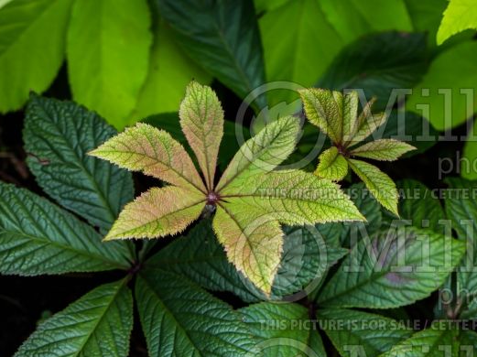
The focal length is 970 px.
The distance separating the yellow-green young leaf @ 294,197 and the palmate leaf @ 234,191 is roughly 55 mm.
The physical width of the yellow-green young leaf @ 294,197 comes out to 44 mm.
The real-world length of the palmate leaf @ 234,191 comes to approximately 225 mm.
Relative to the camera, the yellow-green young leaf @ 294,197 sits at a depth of 784 mm.
